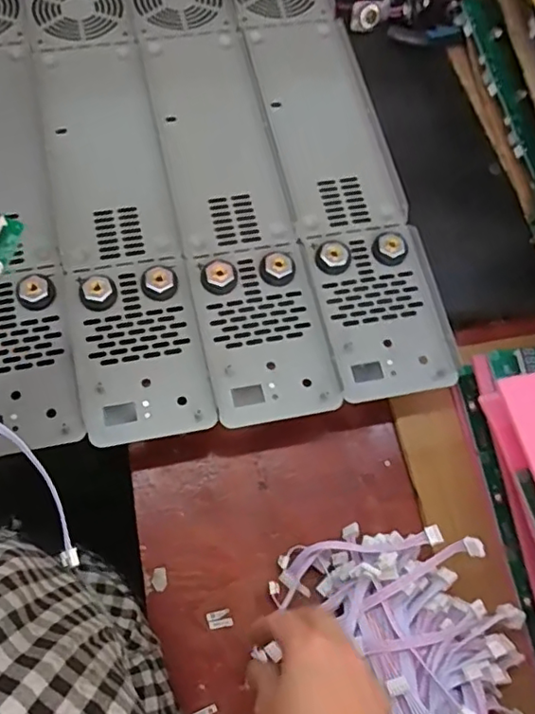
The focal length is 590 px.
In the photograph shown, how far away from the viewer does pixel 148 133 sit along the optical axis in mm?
570

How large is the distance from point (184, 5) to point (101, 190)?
237 millimetres

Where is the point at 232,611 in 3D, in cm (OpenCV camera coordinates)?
(-2.7, 19.9, 43.8)

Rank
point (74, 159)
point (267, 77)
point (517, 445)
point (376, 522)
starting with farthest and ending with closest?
point (267, 77), point (74, 159), point (376, 522), point (517, 445)

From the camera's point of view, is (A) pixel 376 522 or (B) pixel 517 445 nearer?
(B) pixel 517 445

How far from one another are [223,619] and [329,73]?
0.510 metres

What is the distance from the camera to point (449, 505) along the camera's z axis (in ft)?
1.594

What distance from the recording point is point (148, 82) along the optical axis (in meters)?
0.596

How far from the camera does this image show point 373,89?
24.94 inches

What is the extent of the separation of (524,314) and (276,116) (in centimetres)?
29.5

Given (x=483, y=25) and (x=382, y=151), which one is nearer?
(x=382, y=151)

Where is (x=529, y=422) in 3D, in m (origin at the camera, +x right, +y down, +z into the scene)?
(0.184, 0.049, 0.430)

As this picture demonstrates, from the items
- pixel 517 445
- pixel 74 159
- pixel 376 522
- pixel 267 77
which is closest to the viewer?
pixel 517 445

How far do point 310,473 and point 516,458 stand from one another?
0.515 feet

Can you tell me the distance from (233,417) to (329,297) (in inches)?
5.37

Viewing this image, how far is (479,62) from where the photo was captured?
0.631 metres

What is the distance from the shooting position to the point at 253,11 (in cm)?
63.9

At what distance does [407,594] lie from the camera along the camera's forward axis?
41.7 cm

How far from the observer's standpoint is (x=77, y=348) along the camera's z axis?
1.525ft

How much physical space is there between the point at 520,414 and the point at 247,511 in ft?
0.714

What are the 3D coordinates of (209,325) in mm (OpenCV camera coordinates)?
(-48, -24, 488)

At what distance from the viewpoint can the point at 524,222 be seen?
0.586m

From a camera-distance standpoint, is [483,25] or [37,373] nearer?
[37,373]
